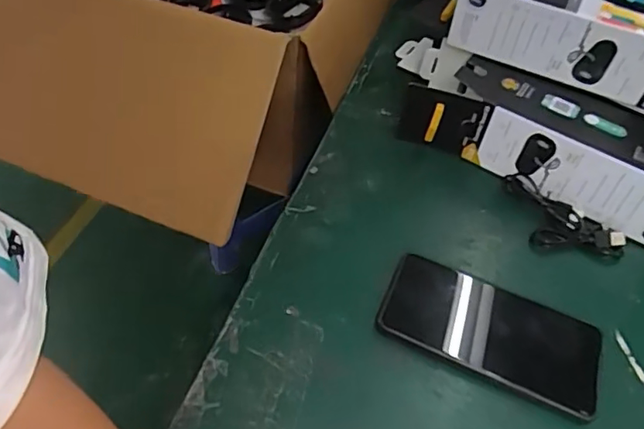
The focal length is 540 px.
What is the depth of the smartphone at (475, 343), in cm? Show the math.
Edges: (387, 286), (597, 377)
True size across the line of sight ≈ 17.9 cm
Size in the image = √((597 - 387)² + (377 - 286)²) = 229 px
Depth = focal length · true size / size in the image = 540 · 17.9 / 229 = 42.2 cm
